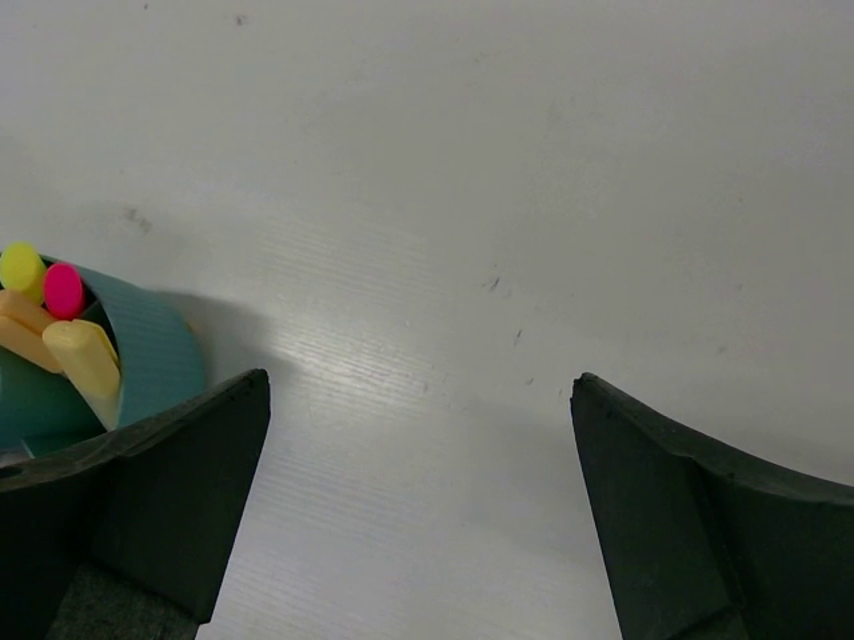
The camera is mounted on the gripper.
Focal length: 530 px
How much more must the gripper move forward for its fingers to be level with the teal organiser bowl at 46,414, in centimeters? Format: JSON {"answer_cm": 5.0}
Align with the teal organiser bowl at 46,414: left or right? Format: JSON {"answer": "left"}
